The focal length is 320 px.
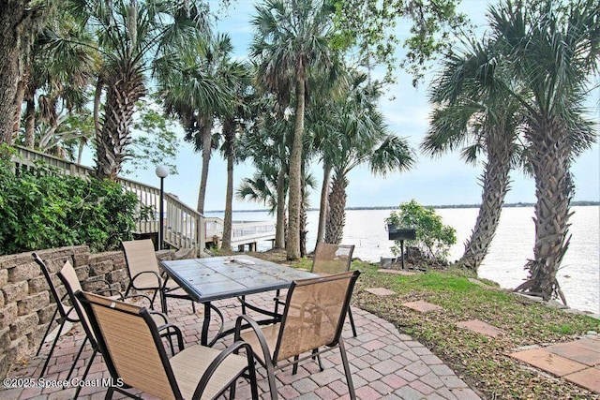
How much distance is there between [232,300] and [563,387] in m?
3.58

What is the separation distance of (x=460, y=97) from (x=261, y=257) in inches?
258

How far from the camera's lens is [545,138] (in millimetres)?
5367

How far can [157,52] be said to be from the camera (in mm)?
6191

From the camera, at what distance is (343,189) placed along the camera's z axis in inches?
451

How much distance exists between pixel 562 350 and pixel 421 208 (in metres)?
6.60

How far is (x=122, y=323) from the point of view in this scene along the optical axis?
137 cm

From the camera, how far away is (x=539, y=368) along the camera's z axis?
2561 mm

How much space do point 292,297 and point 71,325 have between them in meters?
2.92

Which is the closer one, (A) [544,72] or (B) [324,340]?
(B) [324,340]

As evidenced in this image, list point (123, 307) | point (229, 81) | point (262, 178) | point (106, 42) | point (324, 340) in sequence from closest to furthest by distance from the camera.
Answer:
point (123, 307), point (324, 340), point (106, 42), point (229, 81), point (262, 178)

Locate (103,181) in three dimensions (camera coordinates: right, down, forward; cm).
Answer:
(-315, -30, 510)

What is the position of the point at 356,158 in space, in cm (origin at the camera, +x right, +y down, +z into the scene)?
(198, -144, 1110)

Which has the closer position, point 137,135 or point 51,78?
point 51,78

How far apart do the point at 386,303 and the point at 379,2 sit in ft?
16.0

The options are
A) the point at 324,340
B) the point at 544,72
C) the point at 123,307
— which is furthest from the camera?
the point at 544,72

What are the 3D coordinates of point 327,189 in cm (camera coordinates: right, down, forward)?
(100, -37, 1145)

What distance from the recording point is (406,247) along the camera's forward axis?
9352 mm

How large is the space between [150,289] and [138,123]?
507 inches

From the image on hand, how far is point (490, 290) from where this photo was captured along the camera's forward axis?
5336 millimetres

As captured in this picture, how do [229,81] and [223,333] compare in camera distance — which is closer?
[223,333]

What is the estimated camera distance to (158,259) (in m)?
5.28

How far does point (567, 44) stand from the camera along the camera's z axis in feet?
14.8
